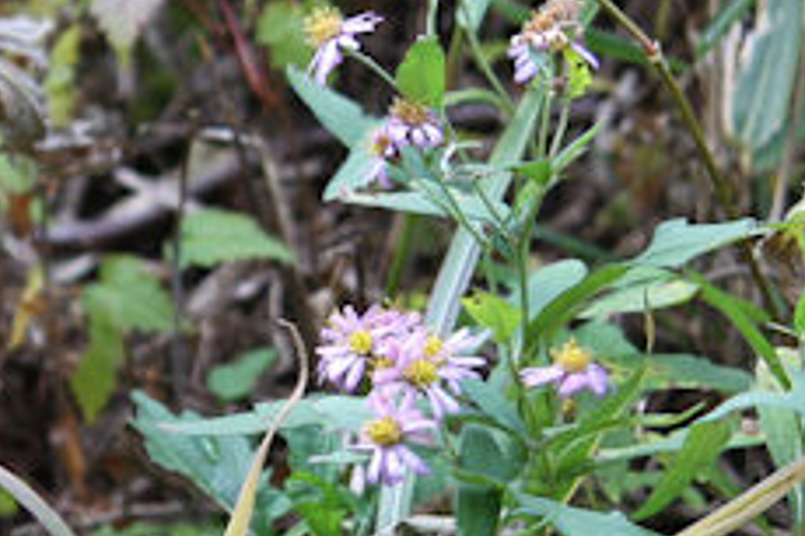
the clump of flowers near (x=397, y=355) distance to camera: 70.6 cm
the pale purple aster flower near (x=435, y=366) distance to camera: 70.8 cm
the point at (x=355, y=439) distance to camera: 71.6 cm
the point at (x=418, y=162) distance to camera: 74.5 cm
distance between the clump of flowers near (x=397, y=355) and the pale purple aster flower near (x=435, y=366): 1.0 cm
